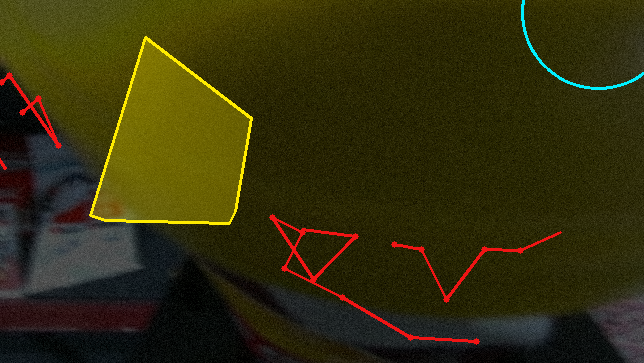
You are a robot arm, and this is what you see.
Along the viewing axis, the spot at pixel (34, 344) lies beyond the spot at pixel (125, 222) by 30 centimeters.
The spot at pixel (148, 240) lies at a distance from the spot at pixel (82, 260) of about 8 centimeters.
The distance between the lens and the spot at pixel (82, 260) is 60 centimeters.
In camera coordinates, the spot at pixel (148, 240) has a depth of 64 centimeters.
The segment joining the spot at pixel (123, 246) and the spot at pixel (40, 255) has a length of 10 centimeters.
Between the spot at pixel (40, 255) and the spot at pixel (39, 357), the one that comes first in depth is the spot at pixel (40, 255).
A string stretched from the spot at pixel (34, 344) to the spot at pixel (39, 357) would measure 3 centimeters.
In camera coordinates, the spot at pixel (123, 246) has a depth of 62 centimeters.
